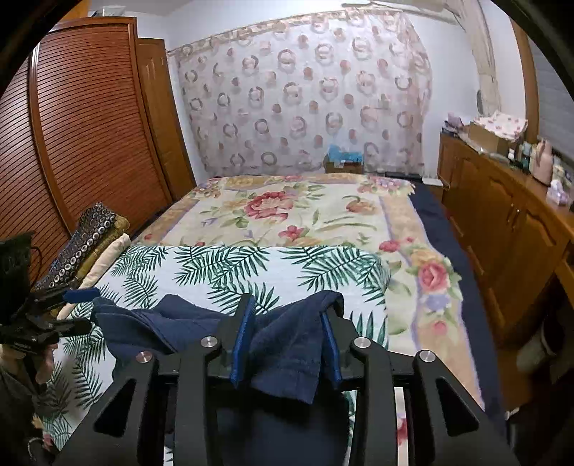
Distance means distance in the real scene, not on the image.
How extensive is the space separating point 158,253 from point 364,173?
165.6 cm

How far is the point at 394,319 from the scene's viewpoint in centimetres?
47.8

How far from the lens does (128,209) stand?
0.962 meters

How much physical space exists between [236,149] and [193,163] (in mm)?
534

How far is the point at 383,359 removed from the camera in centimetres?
6.5

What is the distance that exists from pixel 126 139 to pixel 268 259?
1.149m

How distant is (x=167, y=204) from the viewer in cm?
126.0

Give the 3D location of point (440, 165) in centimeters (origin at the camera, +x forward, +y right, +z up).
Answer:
(149.4, 128.7, 67.9)

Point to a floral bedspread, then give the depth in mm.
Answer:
(287, 212), 956 mm

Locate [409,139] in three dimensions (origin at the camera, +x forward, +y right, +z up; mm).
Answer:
(1465, 974, 845)

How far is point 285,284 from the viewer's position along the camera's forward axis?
271 mm

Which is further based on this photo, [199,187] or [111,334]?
[199,187]

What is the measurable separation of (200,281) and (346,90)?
5.812ft

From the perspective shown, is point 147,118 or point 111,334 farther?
point 147,118

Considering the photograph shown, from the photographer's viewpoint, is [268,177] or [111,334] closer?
[111,334]

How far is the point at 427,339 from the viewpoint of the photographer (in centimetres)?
41.4

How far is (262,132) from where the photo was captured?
1.773m

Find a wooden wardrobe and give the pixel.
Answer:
(79, 121)

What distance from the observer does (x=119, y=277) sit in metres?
0.329
